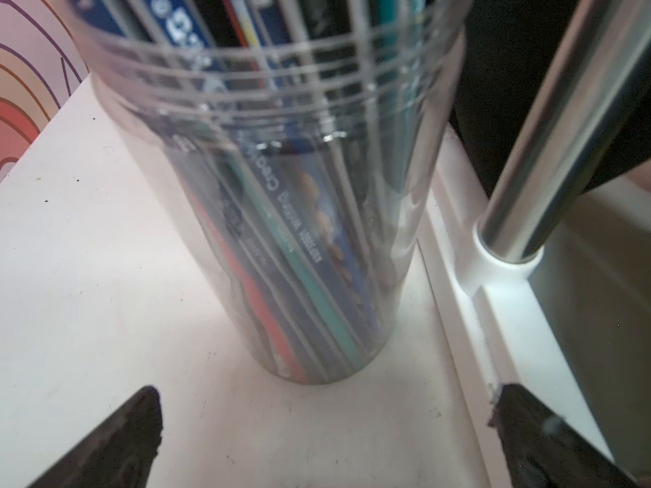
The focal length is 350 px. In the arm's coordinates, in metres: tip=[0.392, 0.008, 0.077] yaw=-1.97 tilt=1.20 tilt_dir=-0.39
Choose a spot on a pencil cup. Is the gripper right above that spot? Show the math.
Pencil cup: pixel (297, 140)
Going straight down, the gripper lands at: (332, 452)
Offset right in the image: about -0.005 m
Offset up in the image: about 0.022 m
Image right, in the arm's axes = (cos(yaw), sin(yaw)) = (cos(-1.97), sin(-1.97)) = (-0.389, -0.921)
Image up, in the arm's axes = (-sin(yaw), cos(yaw)) = (0.921, -0.389)
Move = offset right * image right + offset up * image up = -0.005 * (-0.389, -0.921) + 0.022 * (0.921, -0.389) = (0.022, -0.004) m
Target = tip + move = (0.392, 0.008) + (0.022, -0.004) = (0.414, 0.004) m
Length of the move = sqrt(0.022^2 + (-0.004)^2) = 0.022 m
Lined up (within 0.02 m)? 0.022 >= 0.02, so no
